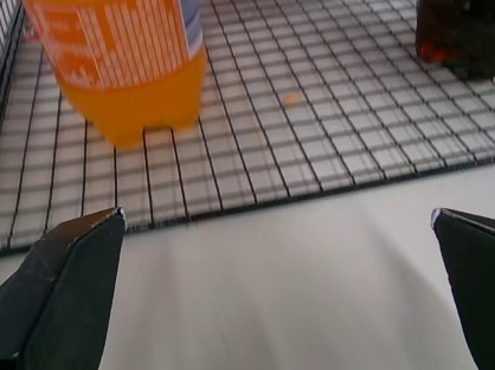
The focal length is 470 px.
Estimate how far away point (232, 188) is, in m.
0.189
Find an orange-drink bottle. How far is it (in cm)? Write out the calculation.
Pixel: (113, 33)
Edges: (38, 36), (199, 12)
Size in the image = √((199 - 38)² + (36 - 12)²) = 163 px
Physical size ≈ 6.1 cm
Depth = focal length × physical size / size in the image = 470 × 6.1 / 163 = 17.6 cm
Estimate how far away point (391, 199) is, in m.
0.180
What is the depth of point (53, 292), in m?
0.067
